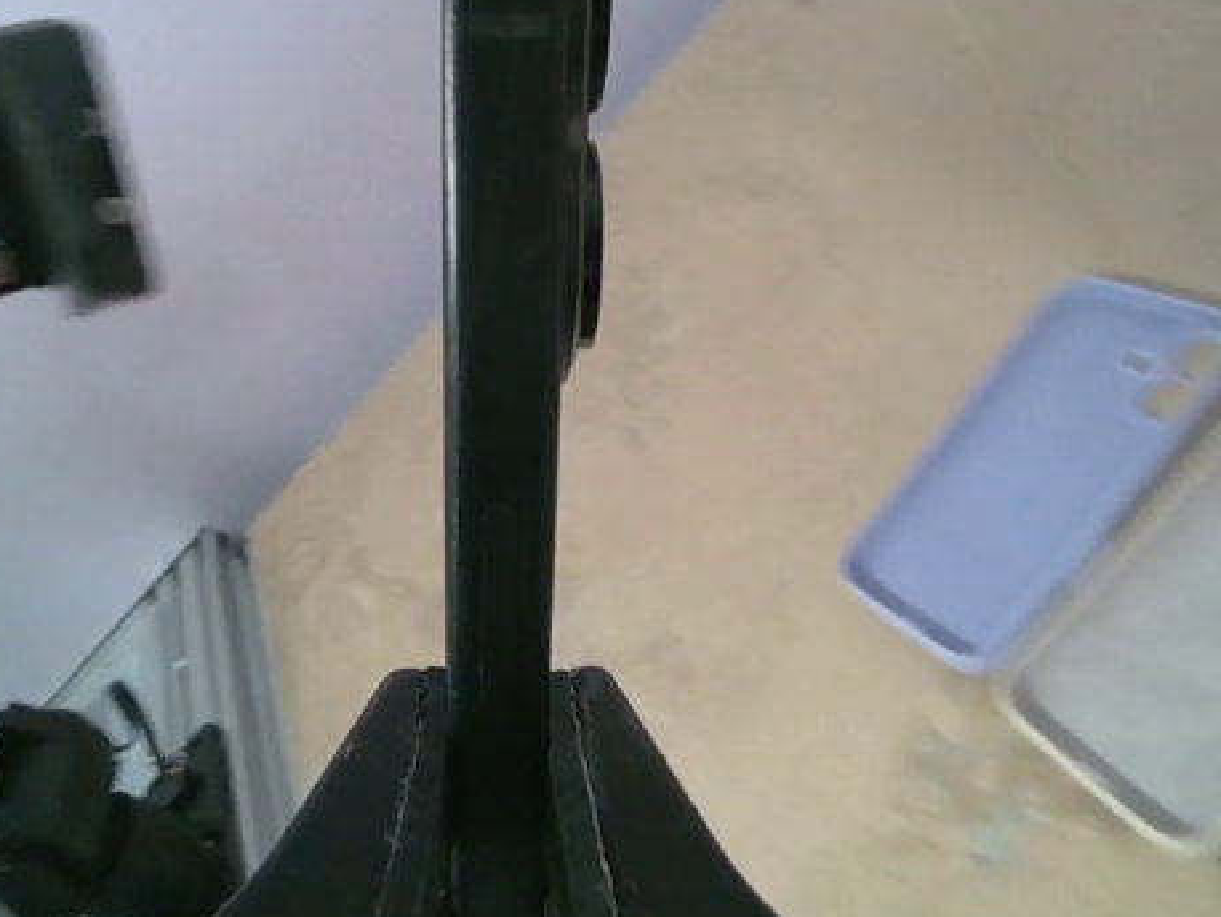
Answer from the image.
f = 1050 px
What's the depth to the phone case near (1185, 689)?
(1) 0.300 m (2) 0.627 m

(1) 0.300 m

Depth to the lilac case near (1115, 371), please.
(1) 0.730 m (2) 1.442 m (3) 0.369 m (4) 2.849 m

(3) 0.369 m

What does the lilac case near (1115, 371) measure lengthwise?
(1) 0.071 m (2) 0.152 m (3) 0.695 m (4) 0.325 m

(2) 0.152 m

